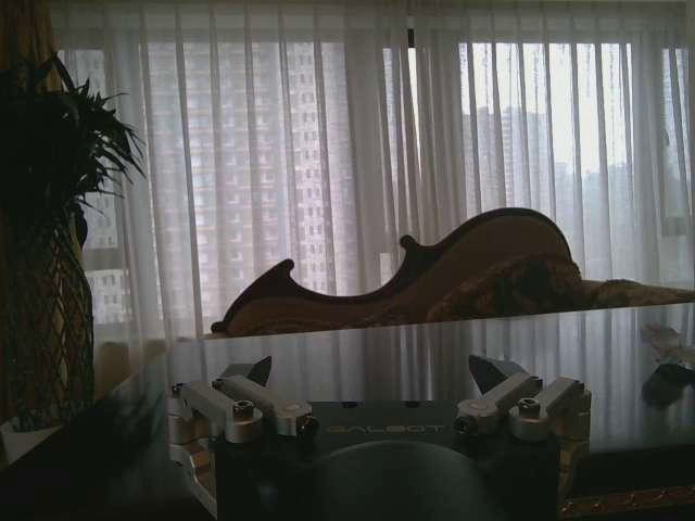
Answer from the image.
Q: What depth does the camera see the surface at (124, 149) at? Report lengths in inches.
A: ~74.1 in
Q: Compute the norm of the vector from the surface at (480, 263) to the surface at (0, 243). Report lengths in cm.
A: ~193.2 cm
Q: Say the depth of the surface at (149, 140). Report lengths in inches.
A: ~92.4 in
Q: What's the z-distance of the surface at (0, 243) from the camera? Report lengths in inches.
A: ~62.4 in
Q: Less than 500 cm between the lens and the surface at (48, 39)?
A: yes
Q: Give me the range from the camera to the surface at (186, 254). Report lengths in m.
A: ~2.387 m
